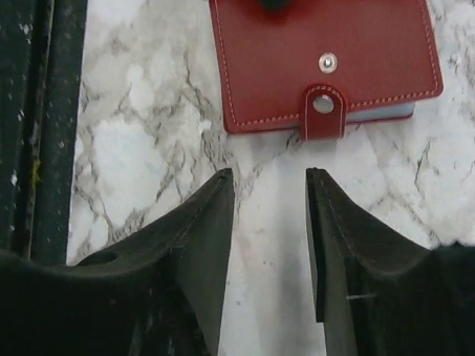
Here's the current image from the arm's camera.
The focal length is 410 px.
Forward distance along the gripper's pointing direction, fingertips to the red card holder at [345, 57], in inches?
2.8
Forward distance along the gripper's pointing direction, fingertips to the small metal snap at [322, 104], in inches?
1.9
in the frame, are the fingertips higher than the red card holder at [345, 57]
no
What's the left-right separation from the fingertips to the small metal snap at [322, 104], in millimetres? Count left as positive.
-22
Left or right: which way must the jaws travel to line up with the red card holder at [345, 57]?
right
